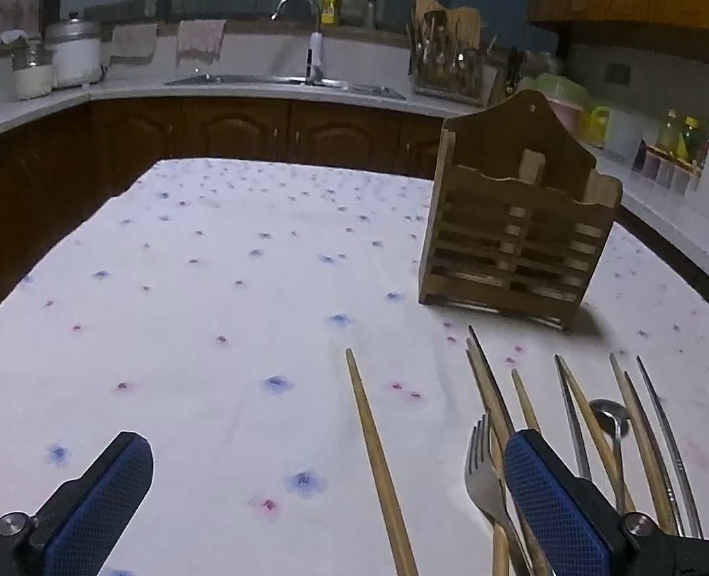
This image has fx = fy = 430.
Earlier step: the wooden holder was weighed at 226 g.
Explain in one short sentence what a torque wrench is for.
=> A torque wrench tightens a bolt or nut to a chosen torque.
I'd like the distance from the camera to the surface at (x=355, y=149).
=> ~52.8 inches
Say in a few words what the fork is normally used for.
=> Picking up food to eat
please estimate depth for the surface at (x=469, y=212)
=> ~12.3 inches
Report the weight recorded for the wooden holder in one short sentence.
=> The wooden holder weighed 226 g.
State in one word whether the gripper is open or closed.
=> Open
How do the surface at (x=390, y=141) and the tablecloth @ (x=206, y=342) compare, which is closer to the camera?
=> the tablecloth @ (x=206, y=342)
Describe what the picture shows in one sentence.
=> A gripper with two dark blue pads is over a white flowered tablecloth with chopsticks, a fork, a spoon and a slatted wooden holder on it, and kitchen counters with a sink are behind.
